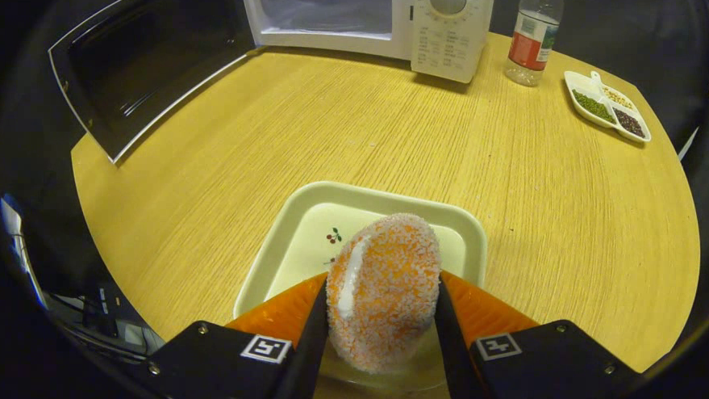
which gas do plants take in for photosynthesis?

Carbon dioxide

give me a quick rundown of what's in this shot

A gripper holds an orange, crumb-coated item over a pale tray on a wood-grain table, with an open white microwave, a plastic bottle and a divided dish of small grains or beans behind it.

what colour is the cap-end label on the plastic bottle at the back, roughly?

The bottle's label is mostly red with some white and green.

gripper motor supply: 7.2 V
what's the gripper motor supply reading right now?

7.2 V

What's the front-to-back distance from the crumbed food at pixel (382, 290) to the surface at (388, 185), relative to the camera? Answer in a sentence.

The extra depth of the surface at (388, 185) over the crumbed food at pixel (382, 290) is 9.9 cm.

